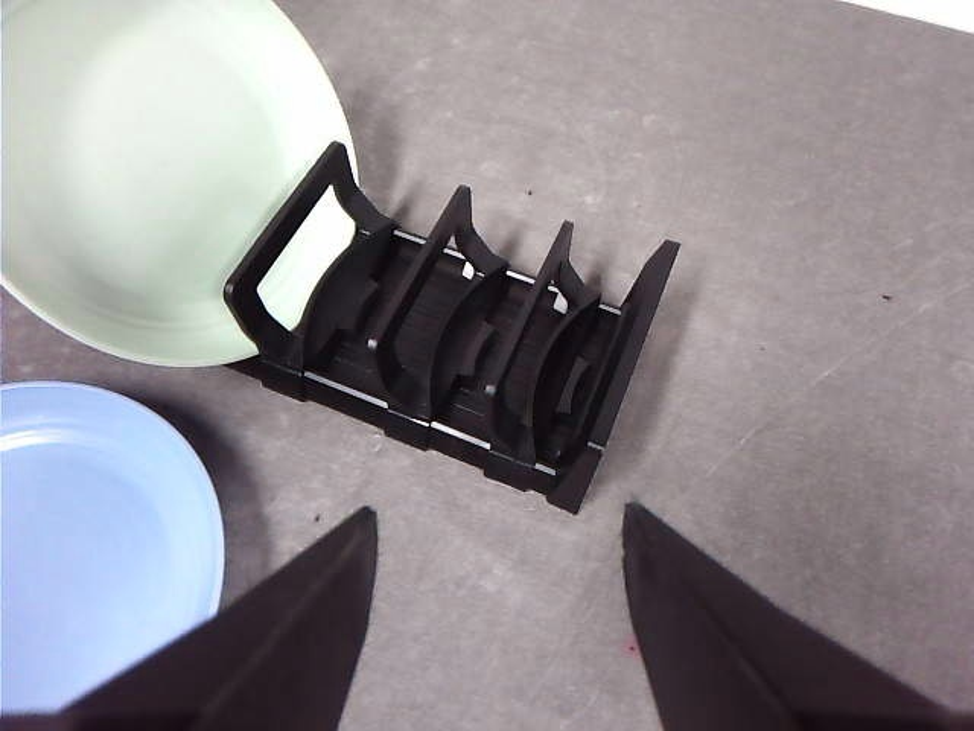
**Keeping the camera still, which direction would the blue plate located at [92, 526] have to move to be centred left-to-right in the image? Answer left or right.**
right

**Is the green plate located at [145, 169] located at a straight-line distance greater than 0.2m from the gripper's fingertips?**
yes

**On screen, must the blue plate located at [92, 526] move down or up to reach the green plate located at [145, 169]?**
up

